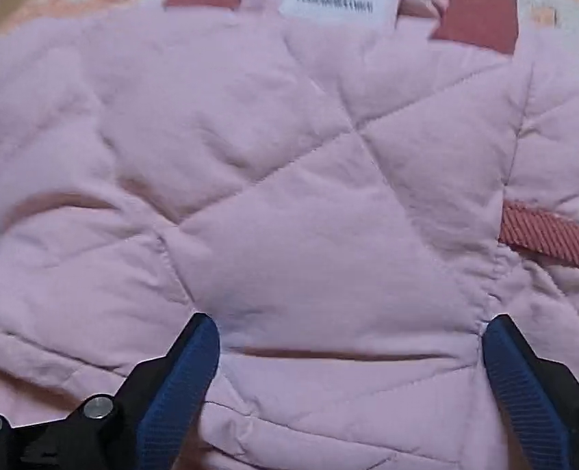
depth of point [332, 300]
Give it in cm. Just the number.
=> 10.4
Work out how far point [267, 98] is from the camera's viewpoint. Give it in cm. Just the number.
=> 12.5
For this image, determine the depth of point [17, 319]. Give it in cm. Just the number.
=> 11.4
